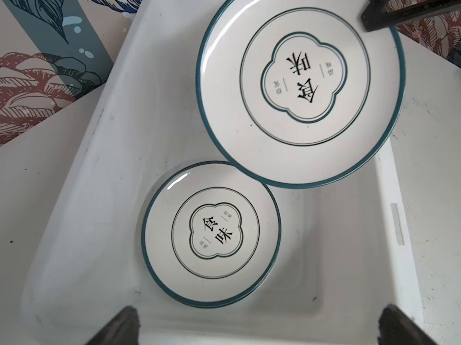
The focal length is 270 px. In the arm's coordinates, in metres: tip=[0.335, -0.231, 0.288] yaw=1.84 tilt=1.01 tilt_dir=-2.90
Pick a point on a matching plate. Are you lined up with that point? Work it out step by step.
Matching plate: pixel (301, 79)
Spot straight below the gripper: (248, 329)
Gap right in the picture ≈ 0.046 m
Gap up in the picture ≈ 0.182 m
Picture right, in the arm's axes = (cos(yaw), sin(yaw)) = (cos(1.84), sin(1.84)) = (-0.266, 0.964)
Picture up, in the arm's axes = (-sin(yaw), cos(yaw)) = (-0.964, -0.266)
Move = gap right · picture right + gap up · picture up = 0.046 · (-0.266, 0.964) + 0.182 · (-0.964, -0.266) = (-0.188, -0.004) m
New position = tip + move = (0.335, -0.231) + (-0.188, -0.004) = (0.147, -0.235) m
Length of the move = √((-0.188)² + (-0.004)²) = 0.188 m
Lined up (within 0.02 m)? 0.188 ≥ 0.02, so no
